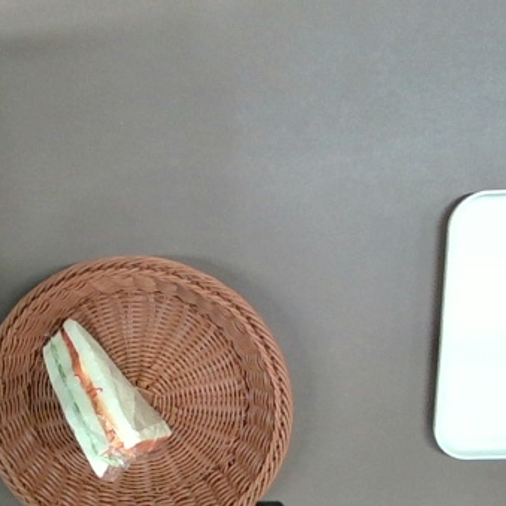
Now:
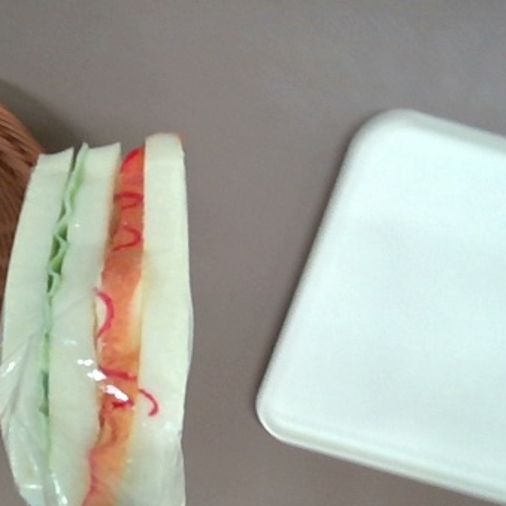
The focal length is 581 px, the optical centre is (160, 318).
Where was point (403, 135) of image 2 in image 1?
[481, 206]
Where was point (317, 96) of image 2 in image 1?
[411, 199]
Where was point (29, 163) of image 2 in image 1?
[235, 306]
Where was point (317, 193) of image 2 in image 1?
[431, 264]
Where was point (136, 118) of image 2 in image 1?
[285, 252]
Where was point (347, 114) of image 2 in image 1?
[436, 204]
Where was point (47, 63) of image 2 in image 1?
[212, 234]
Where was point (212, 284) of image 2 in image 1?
[371, 353]
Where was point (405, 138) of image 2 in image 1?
[483, 208]
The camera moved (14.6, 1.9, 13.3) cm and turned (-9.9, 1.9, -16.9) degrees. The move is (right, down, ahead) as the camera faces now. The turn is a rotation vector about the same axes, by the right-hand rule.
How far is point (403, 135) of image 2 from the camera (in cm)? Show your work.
In image 1: (481, 206)
Lens distortion: small
Corrected for the turn = (481, 206) rotated by (9.9, -1.9, 16.9) degrees = (501, 201)
Shift in x = 501 - 403 = 98 px
Pixels from centre = 501 - 160 = 341 px
Depth = (focal length * move right - pixels from centre * move ahead) / shift = (581 * 14.6 - 341 * 13.3) / 98 = (8482.6 - 4535.3) / 98 = 3947.3 / 98 = 40.3 cm
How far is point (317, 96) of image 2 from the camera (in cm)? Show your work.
In image 1: (411, 199)
Lens distortion: small
Corrected for the turn = (411, 199) rotated by (9.9, -1.9, 16.9) degrees = (437, 173)
Shift in x = 437 - 317 = 120 px
Pixels from centre = 437 - 160 = 277 px
Depth = (focal length * move right - pixels from centre * move ahead) / shift = (581 * 14.6 - 277 * 13.3) / 120 = (8482.6 - 3684.1) / 120 = 4798.5 / 120 = 40.0 cm
